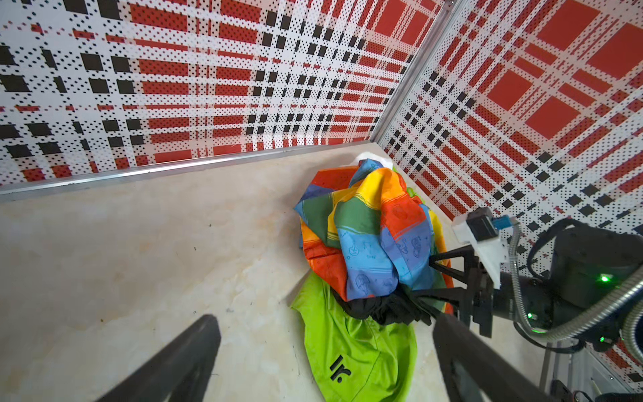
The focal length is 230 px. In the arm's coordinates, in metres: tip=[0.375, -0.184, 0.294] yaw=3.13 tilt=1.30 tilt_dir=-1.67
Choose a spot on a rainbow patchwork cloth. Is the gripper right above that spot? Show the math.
Rainbow patchwork cloth: at (367, 228)
Where the gripper would land: below the picture
Gap right in the picture ≈ 0.121 m
Gap up in the picture ≈ 0.197 m
Picture right, in the arm's axes = (cos(yaw), sin(yaw)) = (cos(3.13), sin(3.13)) = (-1.000, 0.012)
Picture up, in the arm's axes = (-sin(yaw), cos(yaw)) = (-0.012, -1.000)
Move = gap right × picture right + gap up × picture up = 0.121 × (-1.000, 0.012) + 0.197 × (-0.012, -1.000) = (-0.123, -0.196) m
Target = tip + move = (0.375, -0.184) + (-0.123, -0.196) = (0.252, -0.380) m
Distance to move = √((-0.123)² + (-0.196)²) = 0.231 m
Lined up (within 0.02 m)? 0.231 ≥ 0.02, so no
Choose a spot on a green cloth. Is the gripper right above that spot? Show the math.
Green cloth: at (376, 349)
Where the gripper would land: below the picture
Gap right in the picture ≈ 0.183 m
Gap up in the picture ≈ 0.079 m
Picture right, in the arm's axes = (cos(yaw), sin(yaw)) = (cos(3.13), sin(3.13)) = (-1.000, 0.012)
Picture up, in the arm's axes = (-sin(yaw), cos(yaw)) = (-0.012, -1.000)
Move = gap right × picture right + gap up × picture up = 0.183 × (-1.000, 0.012) + 0.079 × (-0.012, -1.000) = (-0.184, -0.077) m
Target = tip + move = (0.375, -0.184) + (-0.184, -0.077) = (0.191, -0.261) m
Distance to move = √((-0.184)² + (-0.077)²) = 0.199 m
Lined up (within 0.02 m)? 0.199 ≥ 0.02, so no
